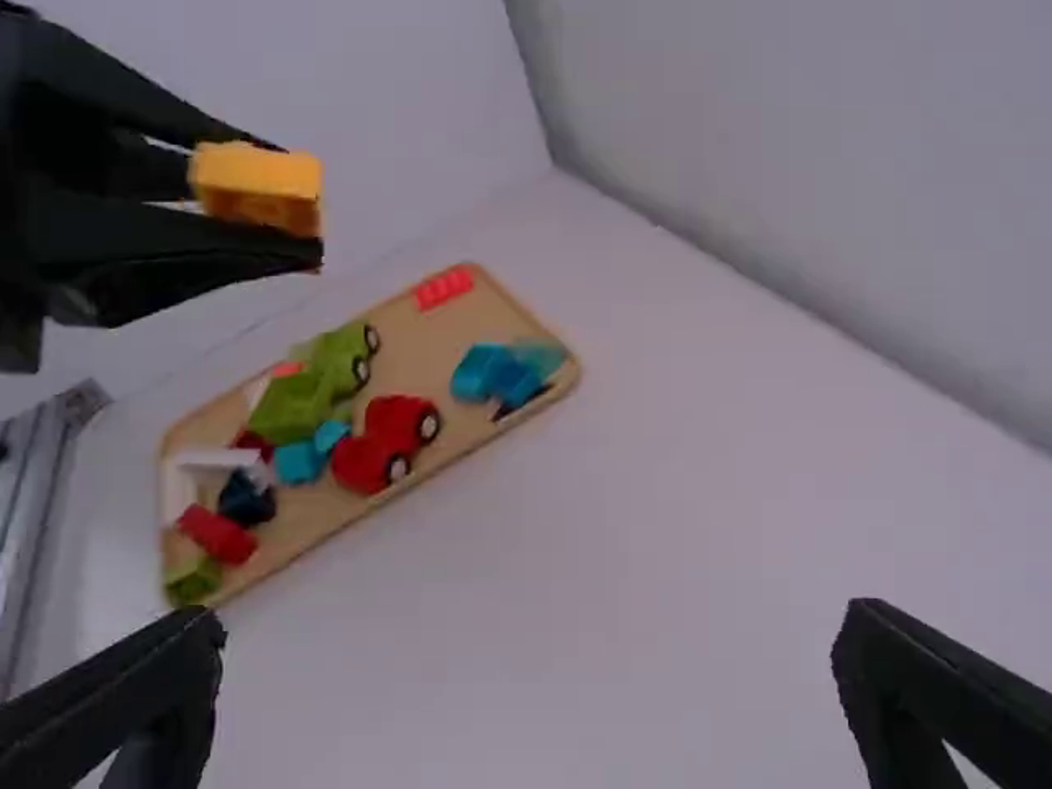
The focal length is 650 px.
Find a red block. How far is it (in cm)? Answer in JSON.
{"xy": [209, 530], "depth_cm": 49.6}
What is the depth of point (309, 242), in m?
0.203
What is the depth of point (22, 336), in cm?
19.4
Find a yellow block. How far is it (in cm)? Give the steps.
Location: (242, 181)
Edge pixels: (189, 174), (320, 197)
Apparent span = √((320 − 189)² + (197 − 174)²) = 133 px
Actual span ≈ 3.5 cm
Depth = focal length × actual span ÷ apparent span = 650 × 3.5 ÷ 133 = 17.1 cm
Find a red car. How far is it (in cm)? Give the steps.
Location: (370, 461)
Edge pixels: (351, 487), (420, 397)
Apparent span = √((420 − 351)² + (487 − 397)²) = 113 px
Actual span ≈ 9.1 cm
Depth = focal length × actual span ÷ apparent span = 650 × 9.1 ÷ 113 = 52.3 cm
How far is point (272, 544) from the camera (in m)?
0.508
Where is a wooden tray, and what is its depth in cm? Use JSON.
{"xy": [424, 344], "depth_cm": 64.4}
